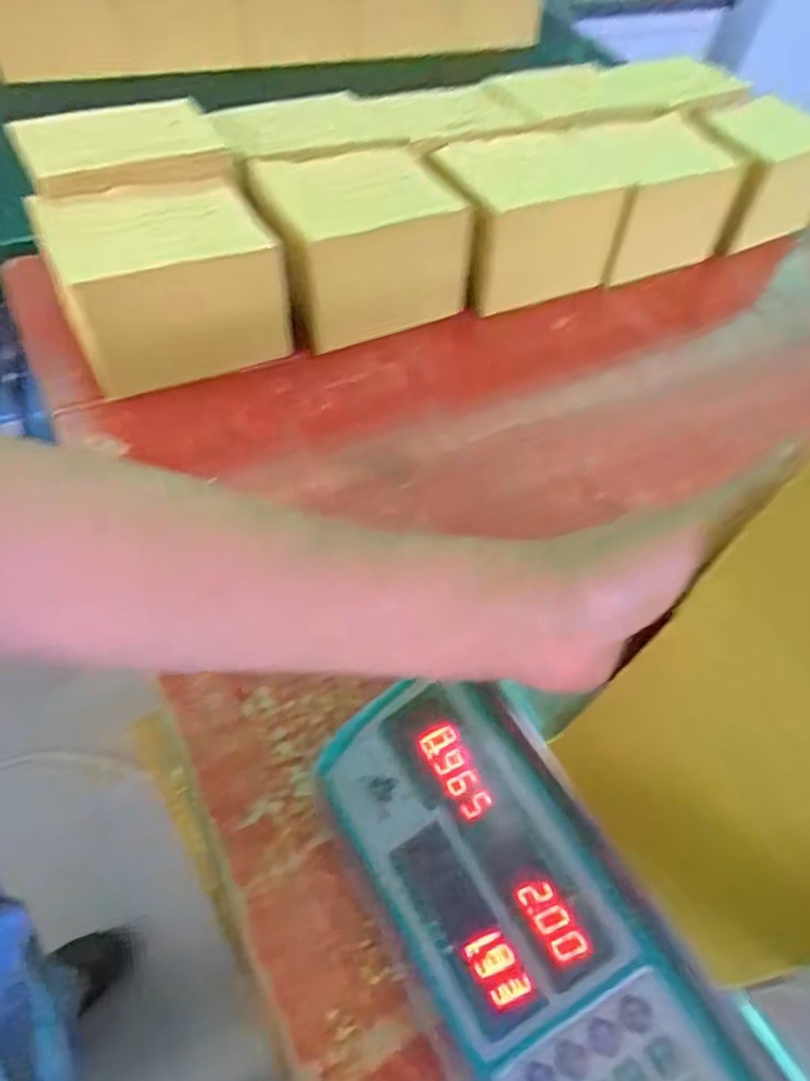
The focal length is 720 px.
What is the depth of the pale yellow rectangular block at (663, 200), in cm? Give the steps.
Edge pixels: (655, 117), (682, 268)
Real size ≈ 17.6 cm
Apparent size = √((682 - 655)² + (268 - 117)²) = 153 px
Depth = focal length × real size / apparent size = 720 × 17.6 / 153 = 82.8 cm
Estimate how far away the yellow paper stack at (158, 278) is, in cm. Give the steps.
Edge pixels: (56, 291), (288, 292)
Real size ≈ 20.1 cm
Apparent size = √((288 - 56)² + (292 - 291)²) = 232 px
Depth = focal length × real size / apparent size = 720 × 20.1 / 232 = 62.4 cm
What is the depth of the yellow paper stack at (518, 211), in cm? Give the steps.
Edge pixels: (474, 230), (626, 186)
Real size ≈ 16.6 cm
Apparent size = √((626 - 474)² + (230 - 186)²) = 158 px
Depth = focal length × real size / apparent size = 720 × 16.6 / 158 = 75.6 cm
